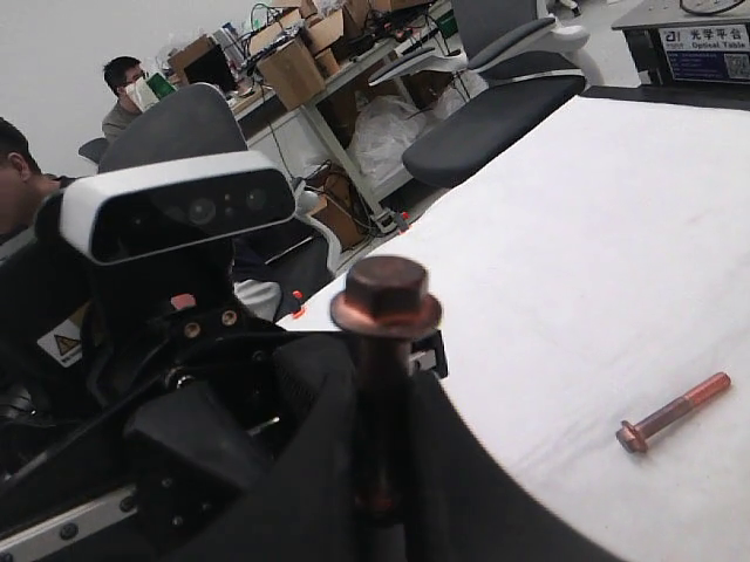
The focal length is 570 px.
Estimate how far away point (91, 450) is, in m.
0.134
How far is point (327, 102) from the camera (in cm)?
251.1
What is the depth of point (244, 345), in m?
0.156
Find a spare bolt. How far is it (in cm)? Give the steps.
Location: (675, 413)
Edges: (622, 446), (717, 372)
Apparent size = √((717 - 622)² + (446 - 372)²) = 120 px
Physical size ≈ 7.0 cm
Distance = focal length · physical size / apparent size = 570 · 7.0 / 120 = 33.2 cm
